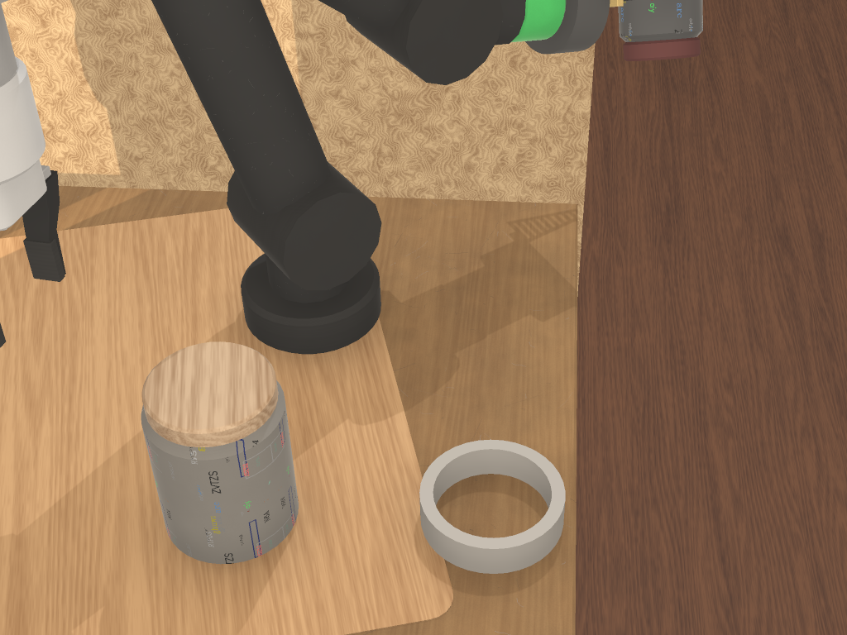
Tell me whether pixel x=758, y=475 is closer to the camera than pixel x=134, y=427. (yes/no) no
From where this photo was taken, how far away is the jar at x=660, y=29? roughly 998 mm
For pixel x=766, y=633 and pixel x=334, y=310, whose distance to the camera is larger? pixel x=766, y=633
